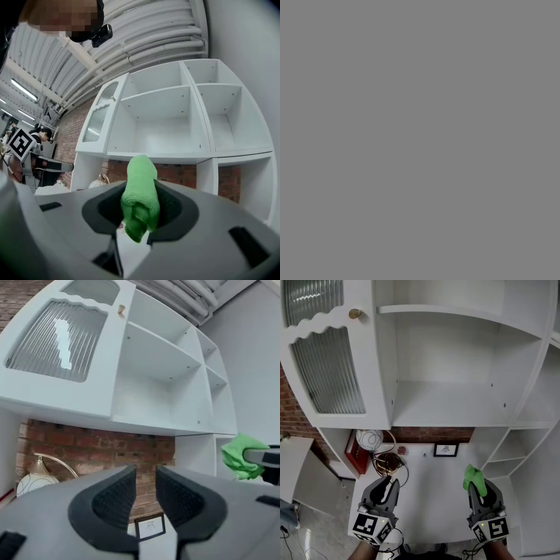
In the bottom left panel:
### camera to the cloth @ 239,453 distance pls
~7.7 in

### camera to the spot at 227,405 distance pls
~24.1 in

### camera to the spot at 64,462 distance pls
~17.3 in

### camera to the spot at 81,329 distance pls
~8.8 in

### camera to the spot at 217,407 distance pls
~26.4 in

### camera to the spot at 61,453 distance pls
~17.3 in

